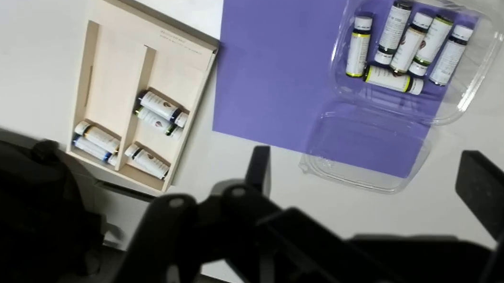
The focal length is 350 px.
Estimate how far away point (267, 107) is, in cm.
53.9
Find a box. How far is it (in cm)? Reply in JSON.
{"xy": [145, 53], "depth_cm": 50.6}
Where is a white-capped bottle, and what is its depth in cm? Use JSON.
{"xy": [456, 43], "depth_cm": 44.0}
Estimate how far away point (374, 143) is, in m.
0.544
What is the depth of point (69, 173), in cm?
64.0
